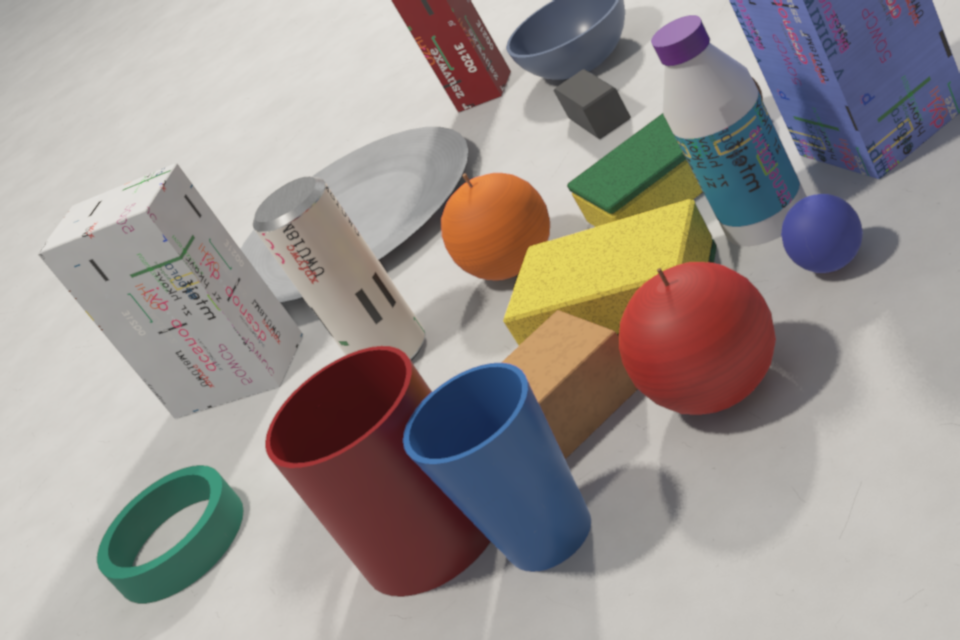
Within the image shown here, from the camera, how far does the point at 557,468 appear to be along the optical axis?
26.24 inches

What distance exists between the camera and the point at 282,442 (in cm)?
72.4

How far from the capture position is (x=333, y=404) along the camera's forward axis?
750 mm

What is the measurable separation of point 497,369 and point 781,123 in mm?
333

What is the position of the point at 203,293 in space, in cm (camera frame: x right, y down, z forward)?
(-18.5, -1.8, 92.7)

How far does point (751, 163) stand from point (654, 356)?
0.531 ft

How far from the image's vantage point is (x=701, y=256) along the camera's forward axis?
0.801 metres

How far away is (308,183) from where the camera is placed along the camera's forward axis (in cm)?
86.0

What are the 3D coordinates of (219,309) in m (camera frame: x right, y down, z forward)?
(-0.176, -0.007, 0.933)

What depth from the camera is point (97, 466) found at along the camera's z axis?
3.332ft

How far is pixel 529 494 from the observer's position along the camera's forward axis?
2.150 ft

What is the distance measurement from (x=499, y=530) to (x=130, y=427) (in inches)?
18.07

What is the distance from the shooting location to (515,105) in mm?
1142

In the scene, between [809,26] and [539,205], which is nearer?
[809,26]

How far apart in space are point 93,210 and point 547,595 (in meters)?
0.453

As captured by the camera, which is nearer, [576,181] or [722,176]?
[722,176]

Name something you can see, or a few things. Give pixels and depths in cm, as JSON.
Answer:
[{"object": "ball", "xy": [821, 233], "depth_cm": 72.9}, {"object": "cup", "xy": [505, 468], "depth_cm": 64.2}]

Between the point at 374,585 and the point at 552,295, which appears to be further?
the point at 552,295
